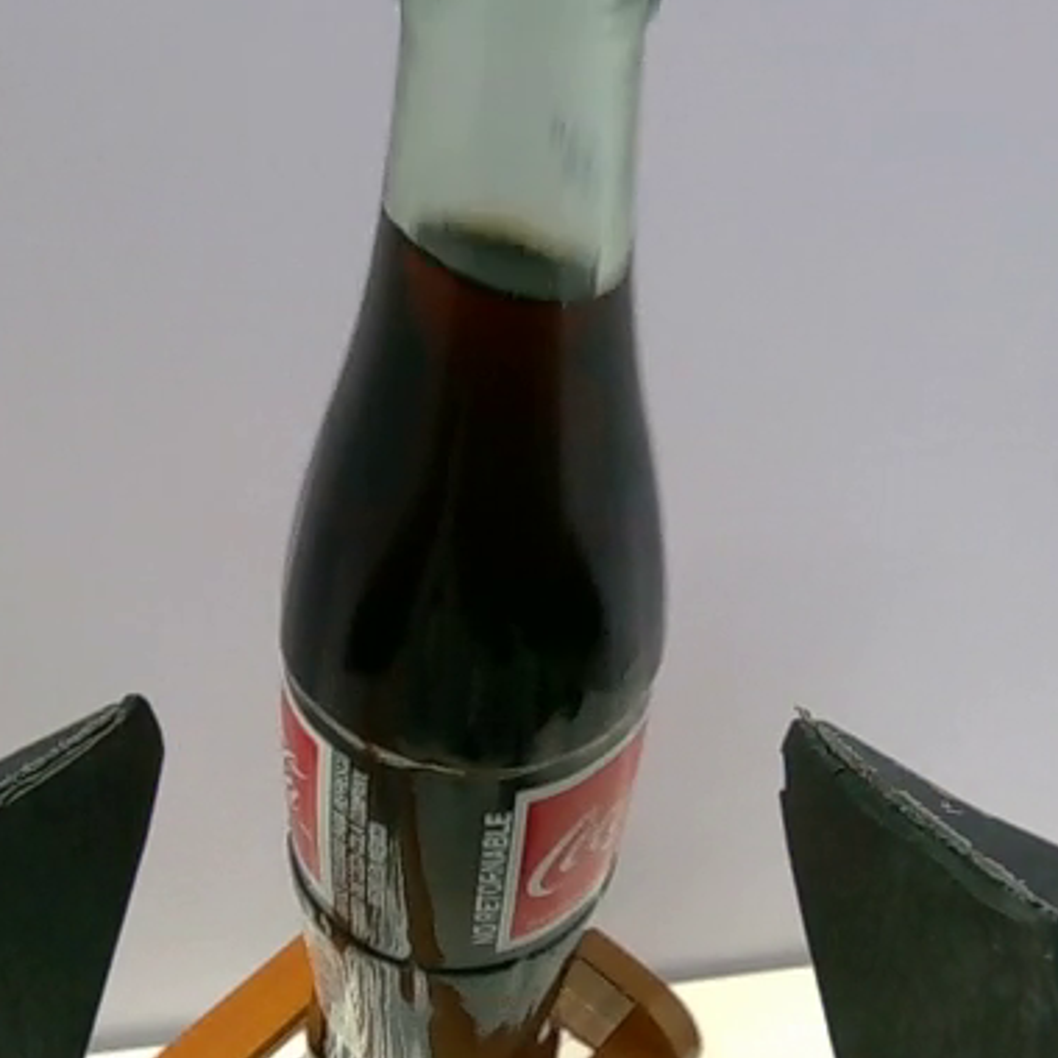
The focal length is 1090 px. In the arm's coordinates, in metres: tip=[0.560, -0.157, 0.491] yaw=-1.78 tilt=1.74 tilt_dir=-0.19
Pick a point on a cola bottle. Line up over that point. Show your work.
Cola bottle: at (474, 561)
Going straight down, the gripper lands at: (465, 766)
Error right in the picture ~ -0.001 m
Error up in the picture ~ 0.008 m
Picture right, in the arm's axes = (cos(yaw), sin(yaw)) = (cos(-1.78), sin(-1.78)) = (-0.208, -0.978)
Picture up, in the arm's axes = (-sin(yaw), cos(yaw)) = (0.978, -0.208)
Move = error right * picture right + error up * picture up = -0.001 * (-0.208, -0.978) + 0.008 * (0.978, -0.208) = (0.008, -0.001) m
Target = tip + move = (0.560, -0.157) + (0.008, -0.001) = (0.568, -0.158) m
Length of the move = sqrt(0.008**2 + (-0.001)**2) = 0.008 m
Lined up already (within 0.02 m)? 0.008 < 0.02, so yes
